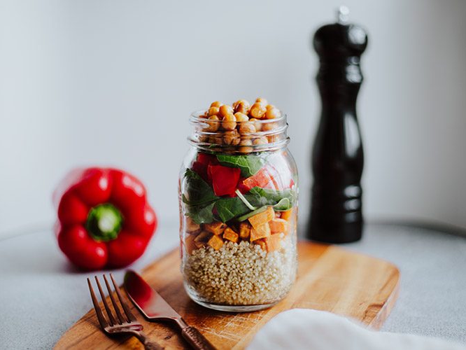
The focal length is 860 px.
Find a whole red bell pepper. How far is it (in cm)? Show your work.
Location: (103, 218)
Endpoints: (78, 169), (126, 264)
Size in the image = √((126 − 78)² + (264 − 169)²) = 106 px
Real size ≈ 8.8 cm
Distance from the camera = focal length × real size ÷ size in the image = 860 × 8.8 ÷ 106 = 71.4 cm
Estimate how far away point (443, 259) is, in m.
0.714
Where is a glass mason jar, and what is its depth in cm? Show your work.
Location: (238, 214)
Endpoints: (238, 122), (238, 311)
Size in the image = 311 − 122 = 189 px
Real size ≈ 12.7 cm
Distance from the camera = focal length × real size ÷ size in the image = 860 × 12.7 ÷ 189 = 57.8 cm
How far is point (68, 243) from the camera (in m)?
0.703
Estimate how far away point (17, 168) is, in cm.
81.0
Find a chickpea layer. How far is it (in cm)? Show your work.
Location: (241, 124)
Endpoints: (204, 127), (278, 122)
Size in the image = √((278 − 204)² + (127 − 122)²) = 74 px
Real size ≈ 4.9 cm
Distance from the camera = focal length × real size ÷ size in the image = 860 × 4.9 ÷ 74 = 56.9 cm
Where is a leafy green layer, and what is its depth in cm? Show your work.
Location: (229, 205)
Endpoints: (182, 199), (294, 202)
Size in the image = √((294 − 182)² + (202 − 199)²) = 112 px
Real size ≈ 7.5 cm
Distance from the camera = focal length × real size ÷ size in the image = 860 × 7.5 ÷ 112 = 57.6 cm
